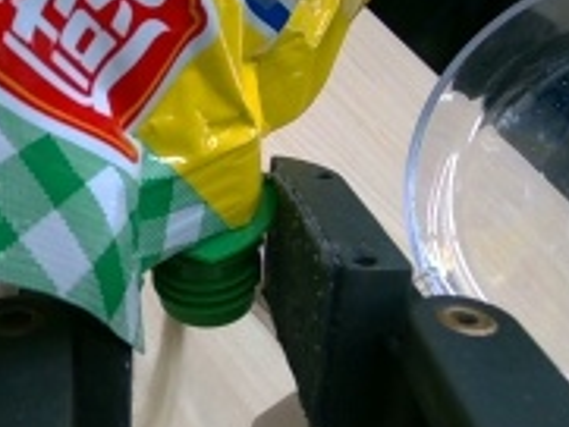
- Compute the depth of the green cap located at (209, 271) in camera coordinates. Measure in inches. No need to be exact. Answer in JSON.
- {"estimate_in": 4}
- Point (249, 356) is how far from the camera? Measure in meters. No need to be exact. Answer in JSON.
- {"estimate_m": 0.26}
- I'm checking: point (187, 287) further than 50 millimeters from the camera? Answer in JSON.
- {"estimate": true}
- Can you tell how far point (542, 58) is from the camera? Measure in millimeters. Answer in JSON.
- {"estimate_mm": 144}
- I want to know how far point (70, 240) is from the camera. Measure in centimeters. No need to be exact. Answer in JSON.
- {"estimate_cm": 6}
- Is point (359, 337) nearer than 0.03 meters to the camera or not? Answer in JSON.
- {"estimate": false}
